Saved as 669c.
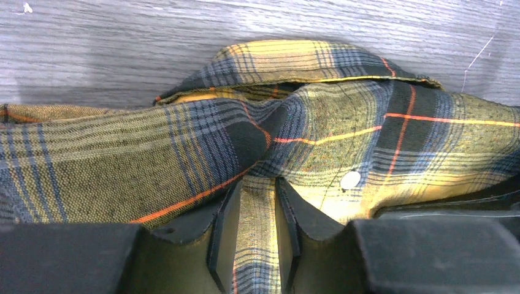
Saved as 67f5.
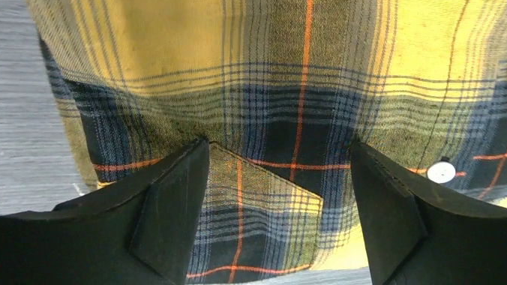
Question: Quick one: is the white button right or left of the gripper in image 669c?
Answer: Right

